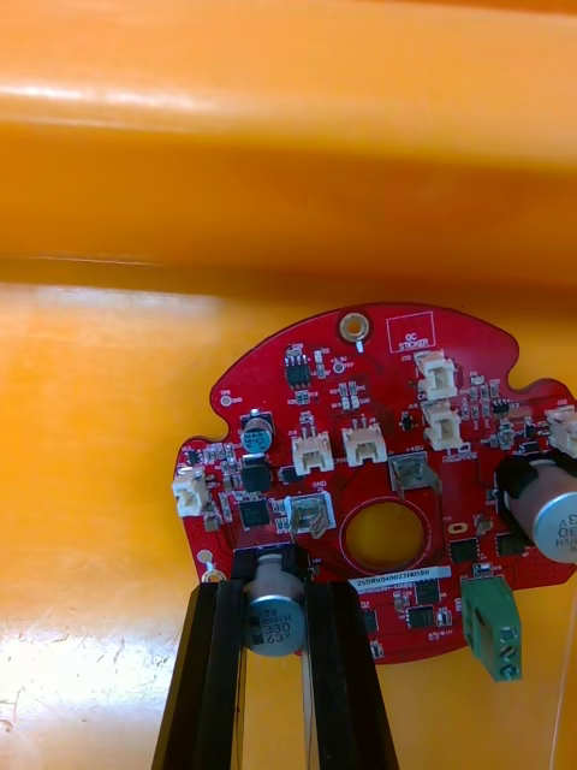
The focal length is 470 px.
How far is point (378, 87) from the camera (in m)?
0.04
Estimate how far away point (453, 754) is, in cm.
12.2
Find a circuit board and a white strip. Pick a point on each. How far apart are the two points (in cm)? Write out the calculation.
Circuit board: pixel (313, 426), depth ≈ 10.4 cm
White strip: pixel (427, 573), depth ≈ 11.1 cm
Gap in the image plane ≈ 4.5 cm
Depth gap = 11.1 - 10.4 = 0.7 cm
Distance = √(gap in the image plane² + depth gap²) = √(4.5² + 0.7²) = 4.6 cm
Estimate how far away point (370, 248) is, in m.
0.08
